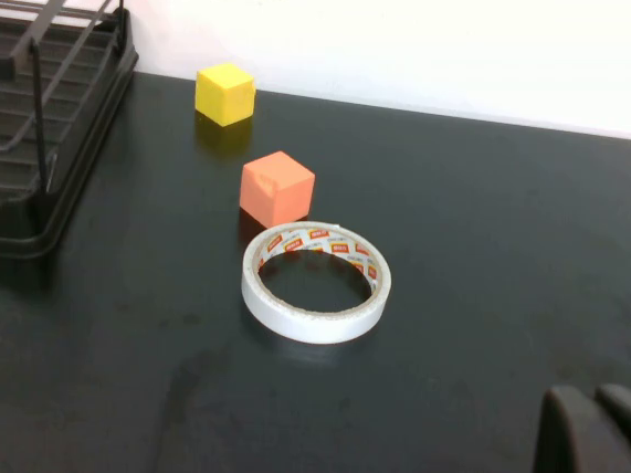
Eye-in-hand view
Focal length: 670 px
pixel [398, 30] depth value (inches): 24
closer to camera (pixel [582, 86] vs pixel [181, 196]): pixel [181, 196]
pixel [390, 287] depth from viewpoint (inches): 16
depth to pixel [609, 408] (inches): 4
depth of pixel [402, 260] (inches): 18
pixel [387, 109] camera range (inches): 25
estimated 3D distance, pixel [181, 196] to pixel [609, 408] (inches): 16
